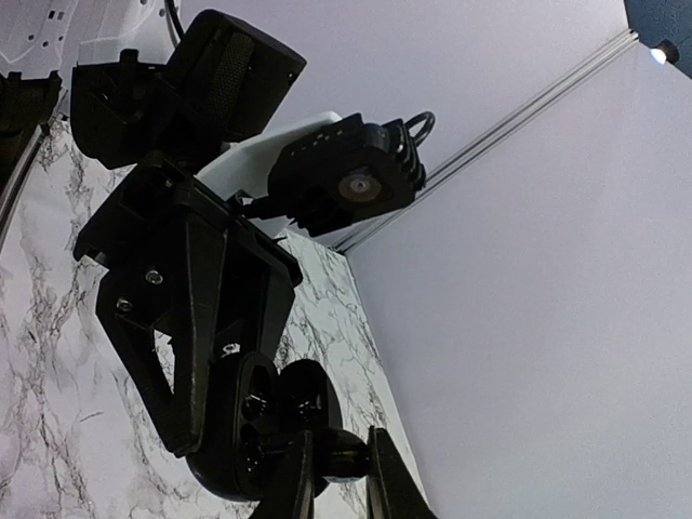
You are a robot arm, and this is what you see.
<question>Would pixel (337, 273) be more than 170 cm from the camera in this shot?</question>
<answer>No.</answer>
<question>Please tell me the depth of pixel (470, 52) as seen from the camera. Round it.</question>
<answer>0.62 m.</answer>
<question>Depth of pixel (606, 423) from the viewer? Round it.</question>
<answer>0.47 m.</answer>
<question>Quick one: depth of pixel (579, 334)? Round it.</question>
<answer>0.55 m.</answer>
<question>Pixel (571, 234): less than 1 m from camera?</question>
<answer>Yes.</answer>
